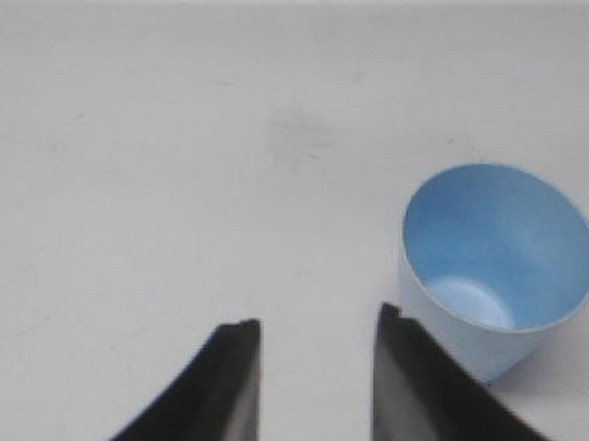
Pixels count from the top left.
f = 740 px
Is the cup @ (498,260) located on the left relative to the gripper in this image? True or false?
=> false
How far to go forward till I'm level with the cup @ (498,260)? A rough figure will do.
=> 212 millimetres
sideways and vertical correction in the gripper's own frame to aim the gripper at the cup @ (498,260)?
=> 88 millimetres right, 73 millimetres down
